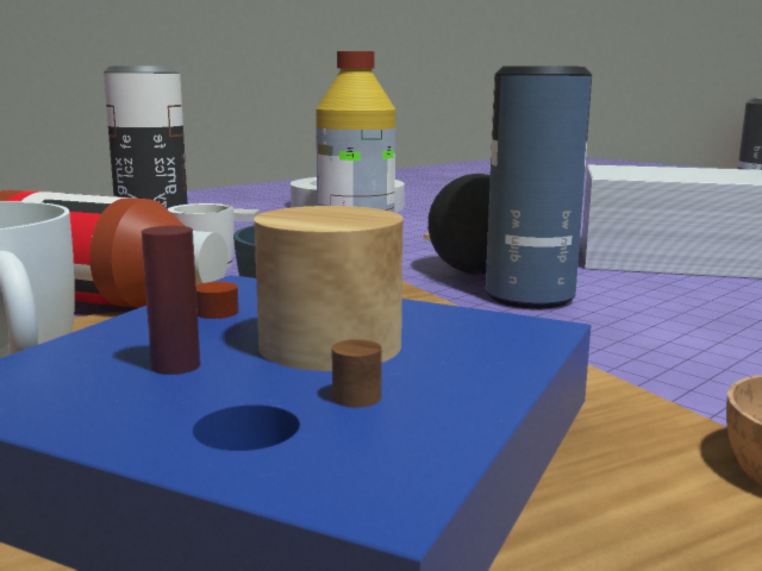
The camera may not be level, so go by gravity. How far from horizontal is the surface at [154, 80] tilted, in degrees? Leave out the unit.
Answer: 90
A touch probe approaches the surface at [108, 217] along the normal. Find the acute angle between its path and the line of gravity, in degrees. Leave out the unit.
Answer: 39
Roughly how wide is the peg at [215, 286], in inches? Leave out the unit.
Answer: 0.7
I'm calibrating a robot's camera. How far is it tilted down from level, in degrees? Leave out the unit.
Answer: 15
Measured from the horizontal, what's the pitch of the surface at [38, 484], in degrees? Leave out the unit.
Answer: 90
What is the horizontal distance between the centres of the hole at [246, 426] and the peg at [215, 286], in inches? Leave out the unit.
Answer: 4.4
